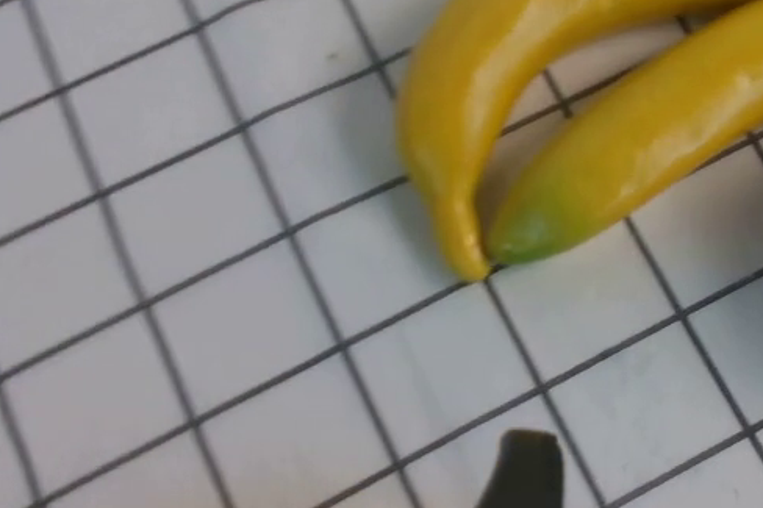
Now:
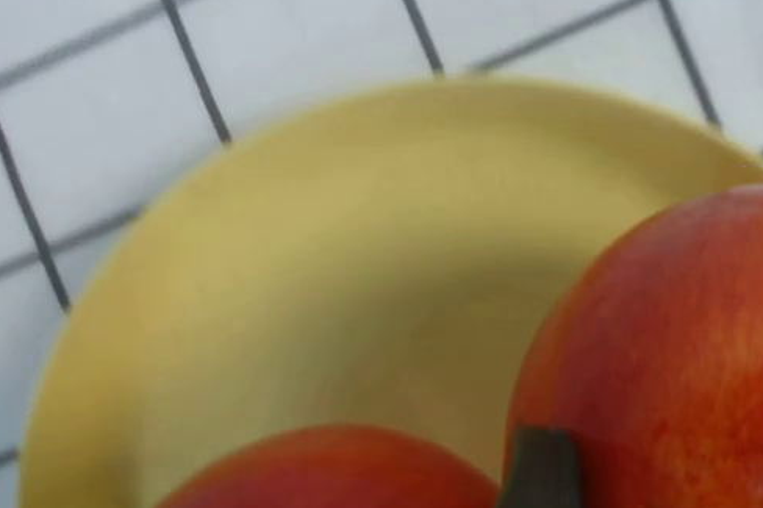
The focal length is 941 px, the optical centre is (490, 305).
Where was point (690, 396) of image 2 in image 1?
out of view
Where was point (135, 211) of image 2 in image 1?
out of view
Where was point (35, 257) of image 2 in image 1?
out of view
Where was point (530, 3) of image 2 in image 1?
[308, 483]
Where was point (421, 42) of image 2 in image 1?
out of view
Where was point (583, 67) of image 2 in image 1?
out of view
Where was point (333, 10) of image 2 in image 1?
[163, 499]
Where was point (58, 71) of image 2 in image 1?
out of view
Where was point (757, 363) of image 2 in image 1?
out of view
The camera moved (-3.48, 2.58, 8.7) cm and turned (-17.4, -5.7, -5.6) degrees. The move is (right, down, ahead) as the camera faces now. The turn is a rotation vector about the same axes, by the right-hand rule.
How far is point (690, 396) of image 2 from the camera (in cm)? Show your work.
Match in image 1: out of view, so can't triangulate
Depth ≈ 10.0 cm
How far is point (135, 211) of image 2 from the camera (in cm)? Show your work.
Match in image 1: out of view, so can't triangulate
Depth ≈ 21.5 cm
